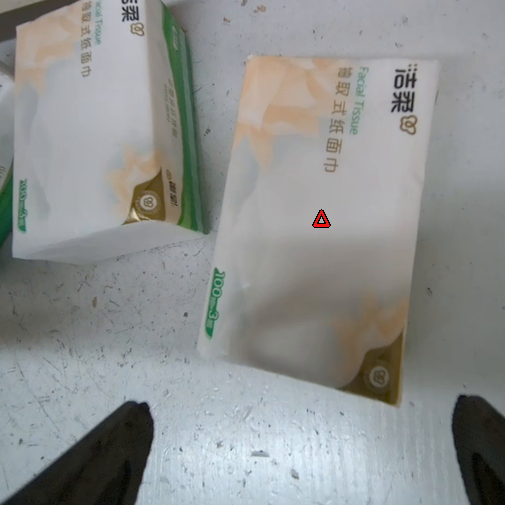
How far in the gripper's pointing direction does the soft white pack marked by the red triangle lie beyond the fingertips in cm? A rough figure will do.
7
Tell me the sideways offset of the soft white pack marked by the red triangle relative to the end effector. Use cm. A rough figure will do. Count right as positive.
1
